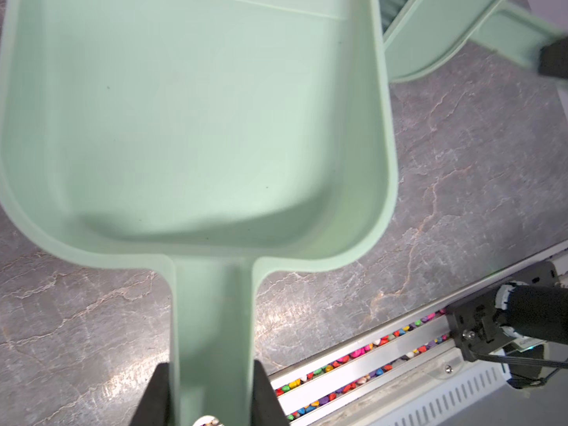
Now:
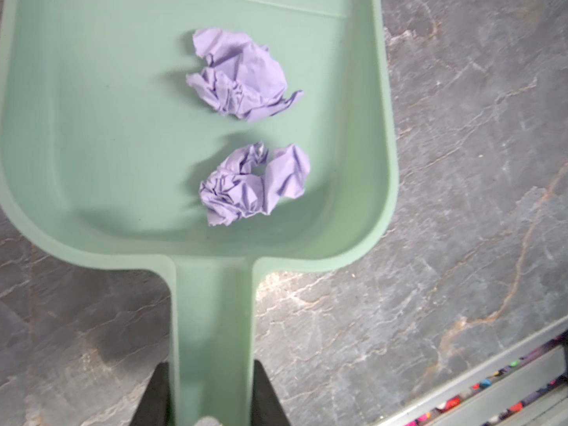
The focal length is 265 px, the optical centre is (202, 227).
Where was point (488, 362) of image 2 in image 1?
[400, 318]
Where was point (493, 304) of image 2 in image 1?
[397, 286]
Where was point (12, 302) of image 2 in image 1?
hidden
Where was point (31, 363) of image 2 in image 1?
hidden
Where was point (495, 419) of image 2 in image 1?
[411, 354]
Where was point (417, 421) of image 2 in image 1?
[364, 349]
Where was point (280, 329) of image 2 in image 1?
[289, 288]
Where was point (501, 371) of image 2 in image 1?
[409, 325]
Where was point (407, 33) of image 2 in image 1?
hidden
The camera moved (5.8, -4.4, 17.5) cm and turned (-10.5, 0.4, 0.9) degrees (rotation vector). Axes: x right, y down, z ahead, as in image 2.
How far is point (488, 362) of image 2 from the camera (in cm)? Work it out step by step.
Same point in image 1: (400, 318)
Lens distortion: small, but non-square pixels can throw off triangulation
Depth by eye ≈ 17.7 cm
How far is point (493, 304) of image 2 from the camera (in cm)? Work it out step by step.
Same point in image 1: (397, 286)
Lens distortion: small
With the camera's turn undone = (397, 286) rotated by (10.5, -0.4, -0.9) degrees = (390, 233)
Disparity in x = 390 − 493 = -103 px
Pixels from centre = 390 − 202 = 188 px
Depth = (focal length × move right − pixels from centre × move ahead) ÷ disparity = (265 × 5.8 − 188 × 17.5) ÷ (-103) = (1537 − 3290) ÷ (-103) = -1753 ÷ (-103) = 17.0 cm
